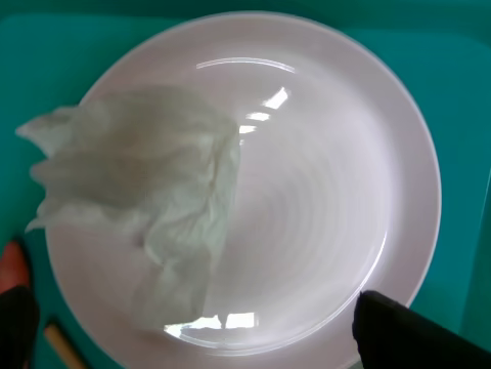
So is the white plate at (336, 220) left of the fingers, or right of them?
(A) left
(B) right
(B) right

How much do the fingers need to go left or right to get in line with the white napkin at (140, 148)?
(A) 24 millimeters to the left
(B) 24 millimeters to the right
(A) 24 millimeters to the left

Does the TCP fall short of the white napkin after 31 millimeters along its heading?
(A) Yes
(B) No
(A) Yes

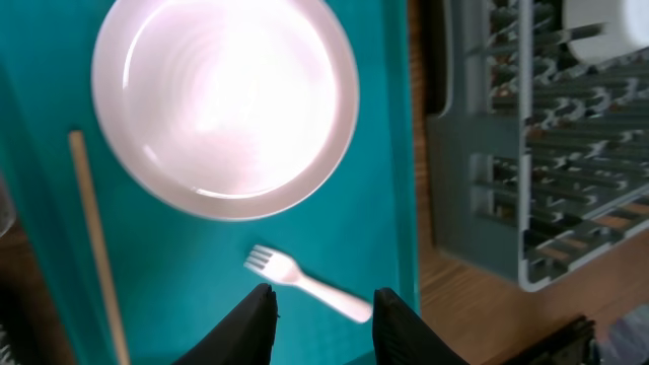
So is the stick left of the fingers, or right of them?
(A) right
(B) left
(B) left

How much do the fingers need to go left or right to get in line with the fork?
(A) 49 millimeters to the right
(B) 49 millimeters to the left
(B) 49 millimeters to the left

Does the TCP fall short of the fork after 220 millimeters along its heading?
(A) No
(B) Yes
(A) No

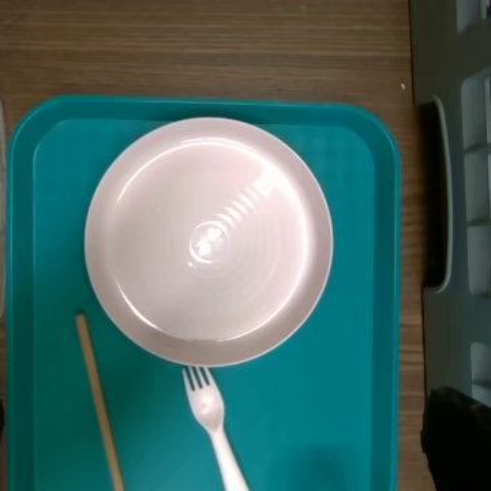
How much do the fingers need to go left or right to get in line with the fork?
7 millimeters to the left

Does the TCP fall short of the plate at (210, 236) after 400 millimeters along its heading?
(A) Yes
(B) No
(B) No

